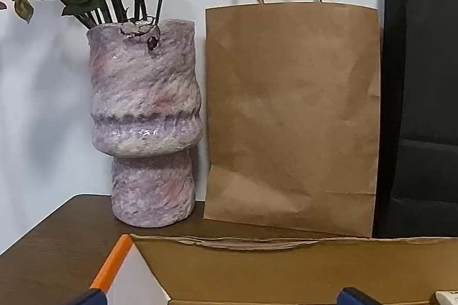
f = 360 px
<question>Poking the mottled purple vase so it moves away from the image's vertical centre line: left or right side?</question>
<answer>right</answer>
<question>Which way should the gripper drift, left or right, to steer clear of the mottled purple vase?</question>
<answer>right</answer>
